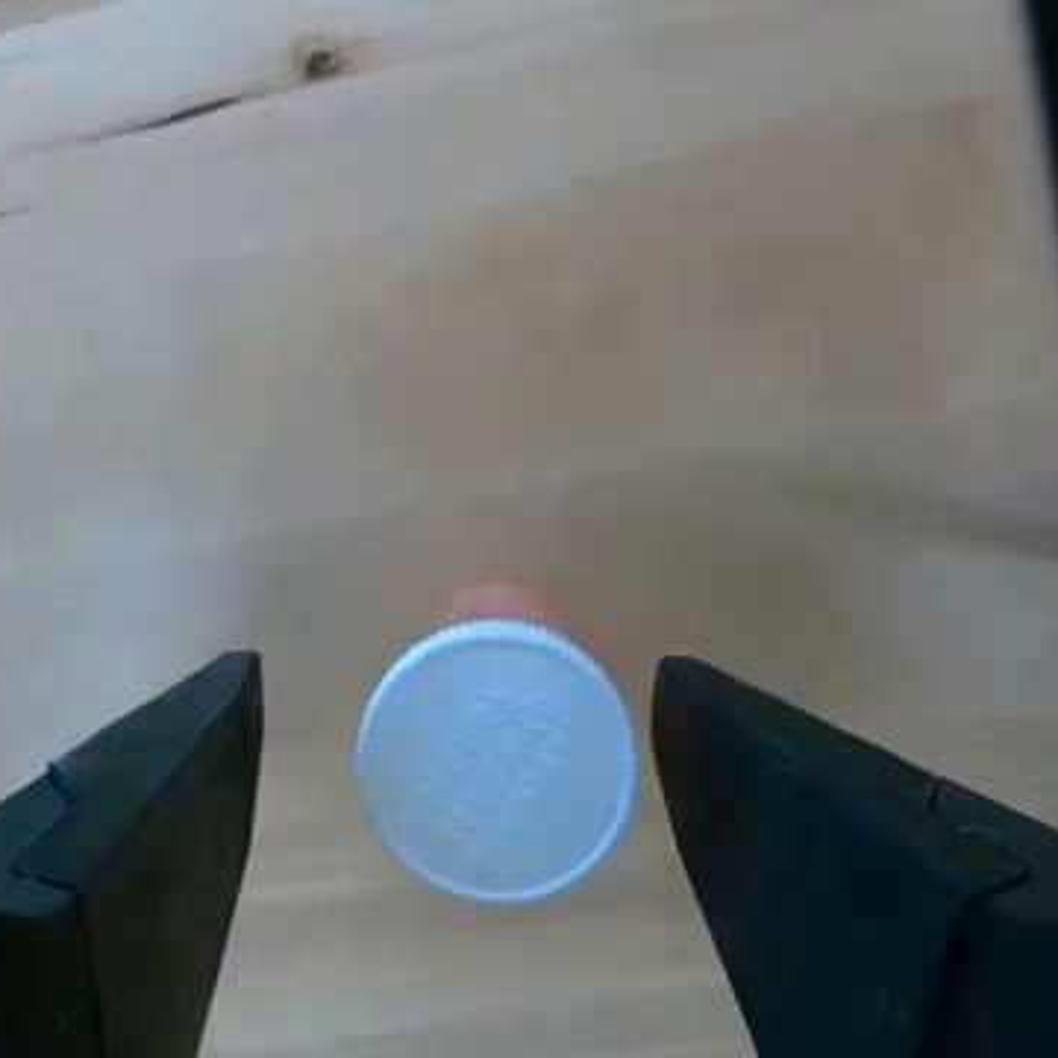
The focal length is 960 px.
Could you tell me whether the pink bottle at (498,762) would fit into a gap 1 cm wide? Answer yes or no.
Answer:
no
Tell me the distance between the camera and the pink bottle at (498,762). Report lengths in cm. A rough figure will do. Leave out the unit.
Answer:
9
